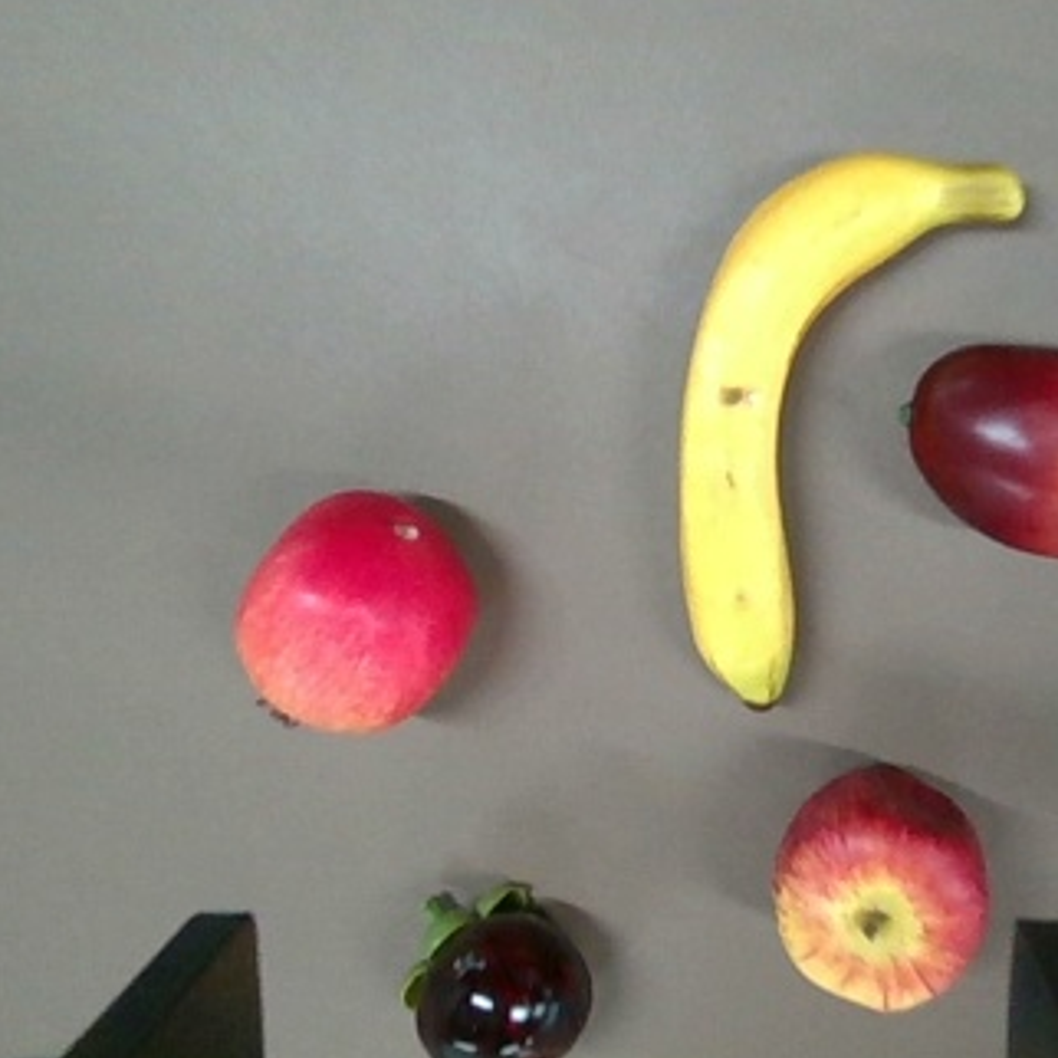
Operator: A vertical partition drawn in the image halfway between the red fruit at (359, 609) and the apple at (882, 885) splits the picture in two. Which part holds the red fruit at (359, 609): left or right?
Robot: left
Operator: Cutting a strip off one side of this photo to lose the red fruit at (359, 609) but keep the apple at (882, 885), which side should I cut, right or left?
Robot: left
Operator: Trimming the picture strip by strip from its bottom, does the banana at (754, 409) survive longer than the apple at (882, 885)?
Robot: yes
